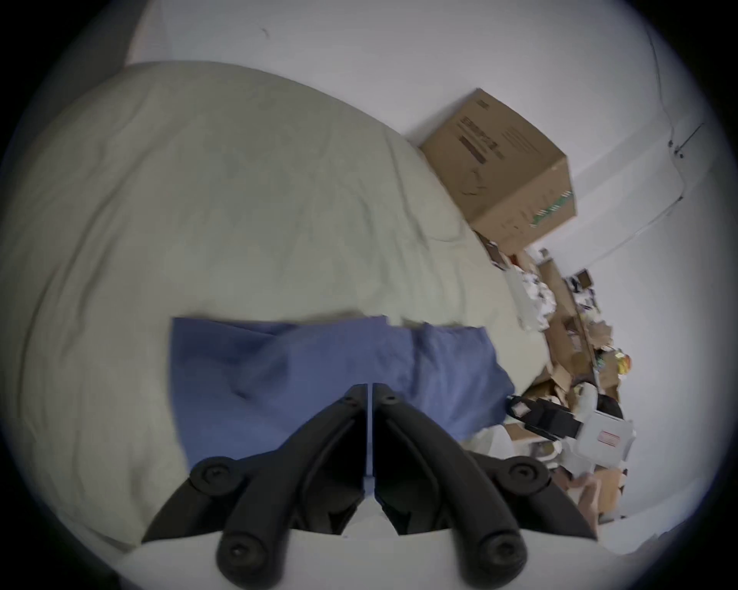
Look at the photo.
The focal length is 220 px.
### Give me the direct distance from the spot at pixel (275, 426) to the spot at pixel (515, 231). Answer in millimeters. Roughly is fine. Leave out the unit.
1101

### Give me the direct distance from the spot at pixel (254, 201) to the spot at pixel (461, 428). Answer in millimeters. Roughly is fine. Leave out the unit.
408

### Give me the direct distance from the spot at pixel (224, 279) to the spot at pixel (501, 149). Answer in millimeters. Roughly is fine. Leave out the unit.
994

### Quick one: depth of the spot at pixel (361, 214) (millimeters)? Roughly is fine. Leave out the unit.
341

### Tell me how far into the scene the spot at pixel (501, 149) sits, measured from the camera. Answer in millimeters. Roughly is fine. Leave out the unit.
643

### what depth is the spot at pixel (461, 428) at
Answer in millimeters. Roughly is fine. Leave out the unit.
259

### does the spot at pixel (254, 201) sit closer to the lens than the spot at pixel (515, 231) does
Yes

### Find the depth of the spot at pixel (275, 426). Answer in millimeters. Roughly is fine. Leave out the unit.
140

